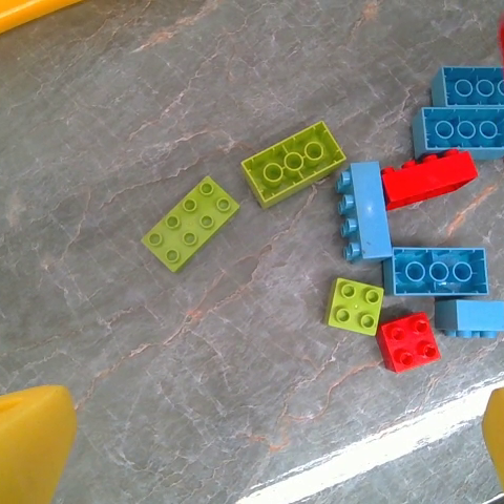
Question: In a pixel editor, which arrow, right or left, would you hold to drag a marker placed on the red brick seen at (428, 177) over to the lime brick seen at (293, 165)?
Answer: Left

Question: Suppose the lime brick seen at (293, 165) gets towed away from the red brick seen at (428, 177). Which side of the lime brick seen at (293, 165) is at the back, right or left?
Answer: Right

